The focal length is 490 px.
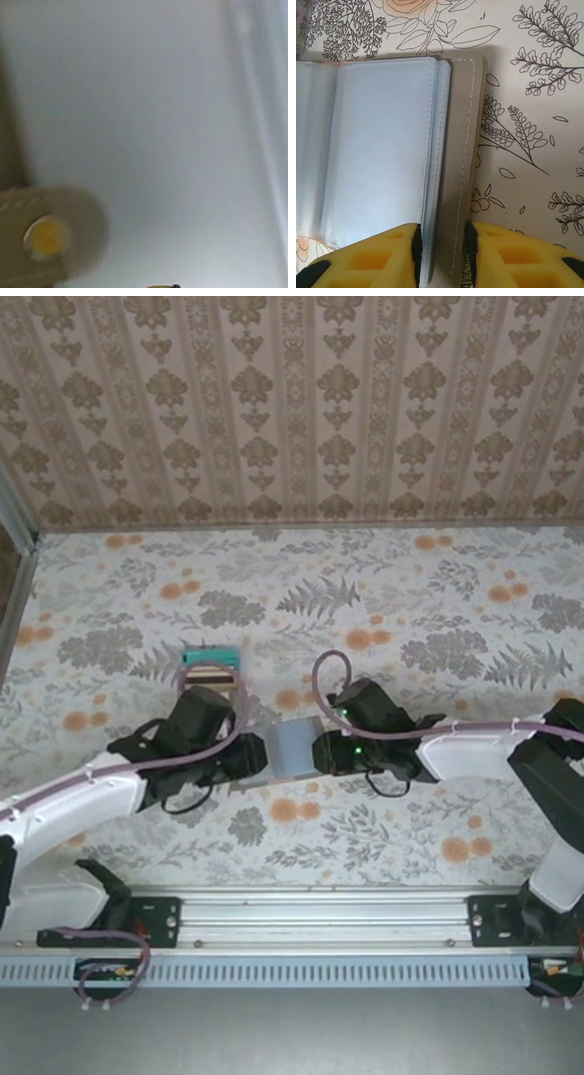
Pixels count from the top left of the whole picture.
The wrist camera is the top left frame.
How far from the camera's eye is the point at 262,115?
0.446 feet

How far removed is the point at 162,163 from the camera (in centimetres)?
12.7

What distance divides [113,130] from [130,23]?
26 millimetres

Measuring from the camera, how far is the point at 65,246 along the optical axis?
0.116 m

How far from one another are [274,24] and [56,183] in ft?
0.241

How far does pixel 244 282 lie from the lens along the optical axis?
137mm

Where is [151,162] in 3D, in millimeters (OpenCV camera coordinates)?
(2, 5, 126)

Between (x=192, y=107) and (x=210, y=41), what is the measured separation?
1.8 cm

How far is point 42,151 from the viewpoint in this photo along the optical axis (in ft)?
0.393

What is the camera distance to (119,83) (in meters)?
0.123

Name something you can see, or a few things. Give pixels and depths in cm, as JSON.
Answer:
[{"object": "card holder", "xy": [212, 115], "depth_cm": 13.2}]

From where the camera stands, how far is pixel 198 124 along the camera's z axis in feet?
0.428

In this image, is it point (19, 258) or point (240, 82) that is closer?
point (19, 258)

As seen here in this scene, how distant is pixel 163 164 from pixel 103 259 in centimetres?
2.7

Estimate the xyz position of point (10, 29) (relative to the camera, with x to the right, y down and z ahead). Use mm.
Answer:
(-29, -26, 116)

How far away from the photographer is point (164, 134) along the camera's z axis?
0.127m
